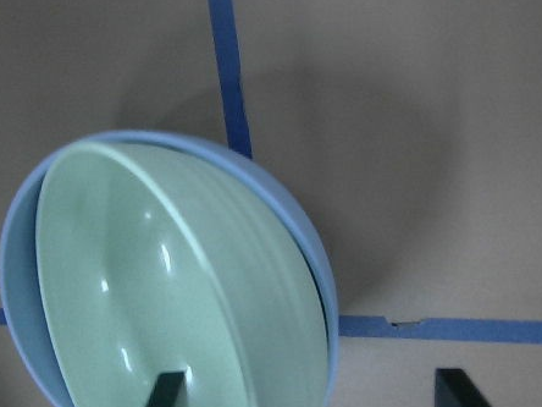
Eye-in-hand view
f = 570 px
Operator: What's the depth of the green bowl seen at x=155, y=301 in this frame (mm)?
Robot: 246 millimeters
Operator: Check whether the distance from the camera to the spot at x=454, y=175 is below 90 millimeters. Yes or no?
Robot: No
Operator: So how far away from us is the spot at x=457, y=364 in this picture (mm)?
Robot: 233 millimeters
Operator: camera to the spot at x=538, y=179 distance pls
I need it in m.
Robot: 0.203 meters
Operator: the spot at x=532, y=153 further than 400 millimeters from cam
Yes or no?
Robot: No
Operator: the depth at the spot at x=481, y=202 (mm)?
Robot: 211 millimeters
